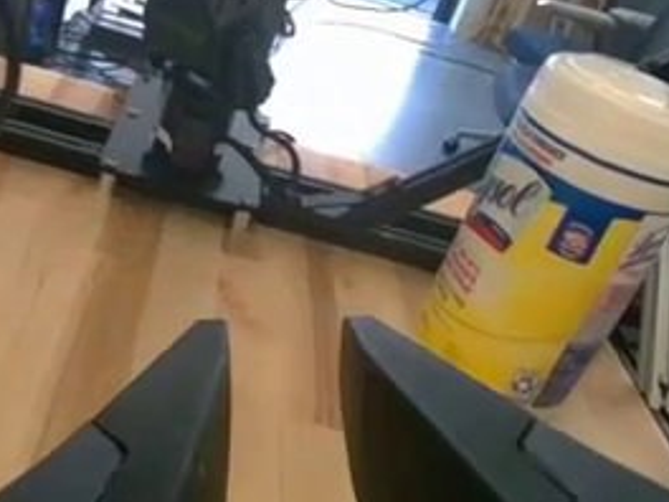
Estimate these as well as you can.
quick check: the spot at column 297, row 325 or the spot at column 627, row 11 closer to cam? Answer: the spot at column 297, row 325
quick check: the spot at column 350, row 310 or the spot at column 472, row 26 closer to cam? Answer: the spot at column 350, row 310
quick check: the spot at column 470, row 447 or the spot at column 165, row 97 closer to cam? Answer: the spot at column 470, row 447
How far from the spot at column 297, row 325 is the spot at column 350, row 310? No need to be exact. Answer: about 5 centimeters
How far apart, point to point, are the spot at column 472, row 26 and the spot at column 470, row 447? No need to be exact. Answer: about 431 centimeters
The spot at column 165, row 97 is how far from the spot at column 508, row 341? No need to be exact. Answer: about 30 centimeters
How far does the camera sit from the spot at column 508, row 341? No need to be exact. Answer: about 51 centimeters
